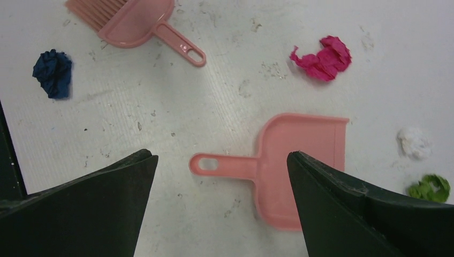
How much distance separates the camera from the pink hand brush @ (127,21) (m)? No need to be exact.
I'd estimate 0.31 meters.
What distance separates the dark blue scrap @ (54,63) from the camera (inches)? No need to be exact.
Around 11 inches.
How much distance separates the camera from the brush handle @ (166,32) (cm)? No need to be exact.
31 centimeters from the camera.
